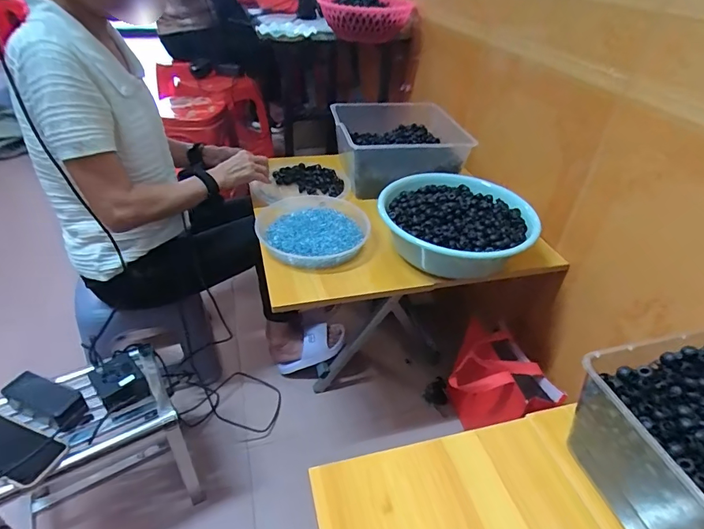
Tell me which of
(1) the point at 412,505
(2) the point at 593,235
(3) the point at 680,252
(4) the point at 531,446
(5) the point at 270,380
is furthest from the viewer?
(5) the point at 270,380

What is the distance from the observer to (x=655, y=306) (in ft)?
2.19

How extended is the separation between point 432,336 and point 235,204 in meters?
0.65

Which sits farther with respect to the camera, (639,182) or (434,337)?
(434,337)

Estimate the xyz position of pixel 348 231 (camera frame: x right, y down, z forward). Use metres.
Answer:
(-0.006, -0.063, 0.819)

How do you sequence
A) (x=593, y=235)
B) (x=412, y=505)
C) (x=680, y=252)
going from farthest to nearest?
1. (x=593, y=235)
2. (x=680, y=252)
3. (x=412, y=505)

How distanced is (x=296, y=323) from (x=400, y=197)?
428 mm

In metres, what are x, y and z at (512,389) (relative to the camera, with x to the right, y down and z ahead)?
(0.317, 0.247, 0.847)

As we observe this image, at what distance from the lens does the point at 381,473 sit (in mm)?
489

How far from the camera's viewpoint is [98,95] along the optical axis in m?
0.58

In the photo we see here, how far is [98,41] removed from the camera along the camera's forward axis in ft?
1.93

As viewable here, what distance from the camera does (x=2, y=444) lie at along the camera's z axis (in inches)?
24.86

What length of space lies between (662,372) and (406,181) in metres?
0.52

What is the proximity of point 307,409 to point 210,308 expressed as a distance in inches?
14.99

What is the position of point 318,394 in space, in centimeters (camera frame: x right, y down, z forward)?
(-8.8, 33.8, 111.7)

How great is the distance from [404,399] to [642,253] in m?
0.67

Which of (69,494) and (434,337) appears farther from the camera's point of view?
(434,337)

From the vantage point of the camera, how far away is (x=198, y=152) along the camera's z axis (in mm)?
846

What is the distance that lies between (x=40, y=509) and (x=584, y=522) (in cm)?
88.8

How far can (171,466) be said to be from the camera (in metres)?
0.89

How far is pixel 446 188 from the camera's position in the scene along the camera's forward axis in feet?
2.77

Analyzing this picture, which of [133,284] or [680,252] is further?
[133,284]

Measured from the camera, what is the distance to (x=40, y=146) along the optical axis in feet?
2.01
